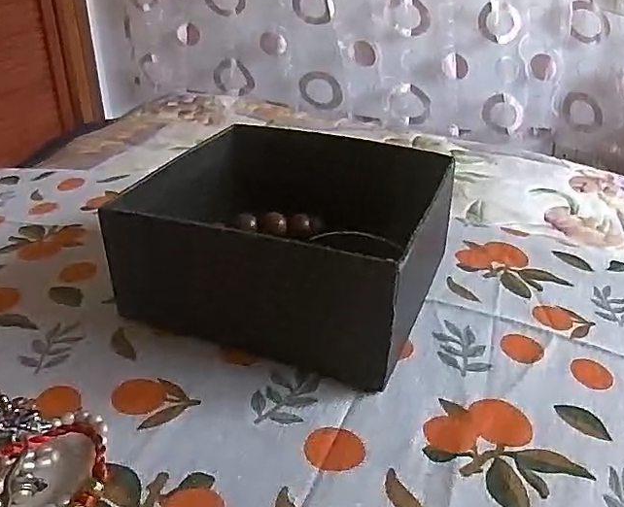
Input: I'd like to know how much farther pixel (513, 122) is than pixel (166, 498) from where the camera is. (Unit: millimetres)
Output: 1849 millimetres
Input: Which one is less deep in the scene, pixel (439, 161) or pixel (174, 457)?
Output: Pixel (174, 457)
Input: how far between pixel (85, 149) and pixel (174, 457)
(Unit: millimetres)
Output: 1101 millimetres
Input: Say the depth of pixel (416, 387). (Unit: millimetres)
Output: 232 millimetres
Input: depth from camera for pixel (85, 149)
(Unit: millimetres)
Output: 1170 millimetres
Input: Could you estimate how far pixel (502, 439) is from the camera? (Unit: millimetres)
Output: 209 millimetres
Input: What's the spatial distance between pixel (439, 161) and pixel (416, 387)? (Unit: millimetres)
Output: 122 millimetres
Input: Estimate how far pixel (513, 122) lies from pixel (166, 498) in the physical scene. (Unit: millimetres)
Output: 2083 millimetres
